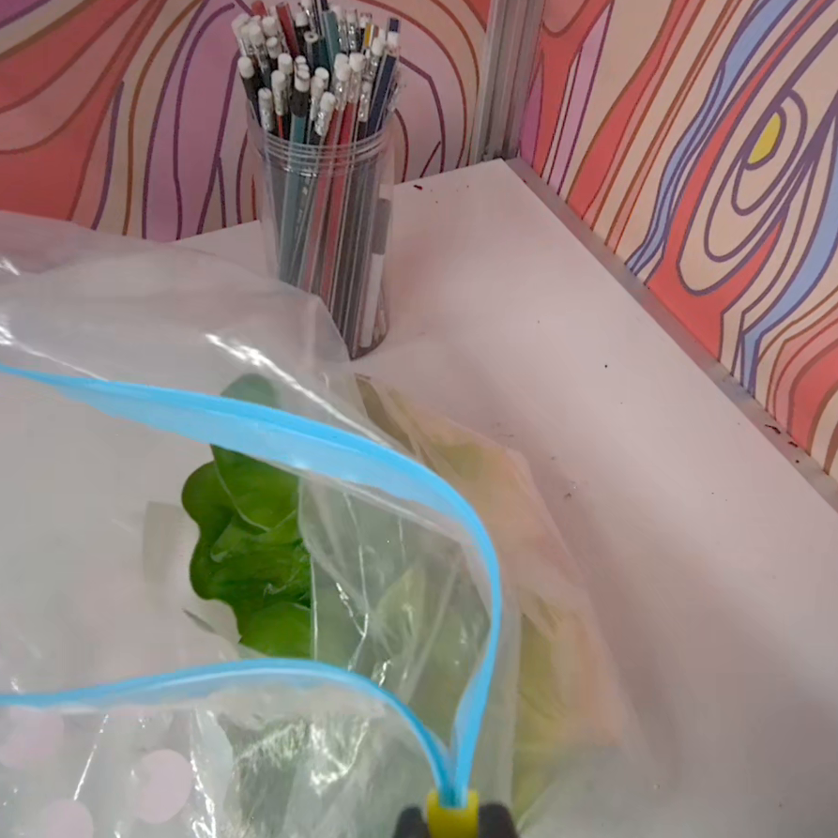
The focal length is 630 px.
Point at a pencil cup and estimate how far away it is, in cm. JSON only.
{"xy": [322, 186], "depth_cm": 36.2}
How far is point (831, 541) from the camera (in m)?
0.418
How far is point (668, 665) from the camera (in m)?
0.360
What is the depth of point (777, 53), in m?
0.411
